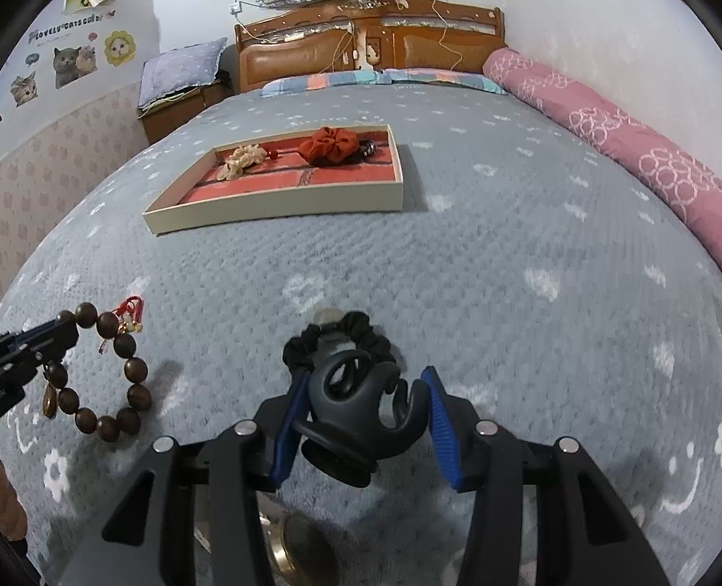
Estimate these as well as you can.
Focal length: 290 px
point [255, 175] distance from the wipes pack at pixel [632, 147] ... no wipes pack in view
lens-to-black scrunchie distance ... 19.1 centimeters
